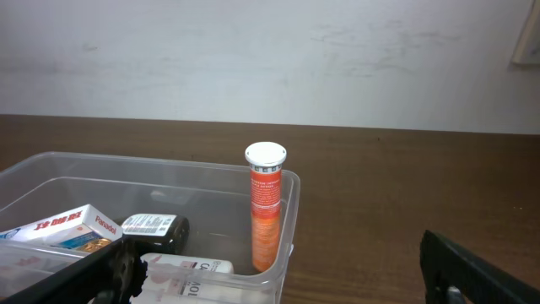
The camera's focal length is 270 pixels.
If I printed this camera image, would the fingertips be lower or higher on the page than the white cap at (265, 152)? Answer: lower
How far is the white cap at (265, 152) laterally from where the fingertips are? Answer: left 0.3 cm
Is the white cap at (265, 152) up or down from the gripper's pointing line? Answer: down
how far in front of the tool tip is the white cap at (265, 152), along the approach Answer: 13.7 cm
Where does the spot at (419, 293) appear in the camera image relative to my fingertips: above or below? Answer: below
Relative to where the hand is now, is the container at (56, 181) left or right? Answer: left
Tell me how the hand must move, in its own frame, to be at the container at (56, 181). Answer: left 26.5 cm, down 10.5 cm, forward 21.9 cm
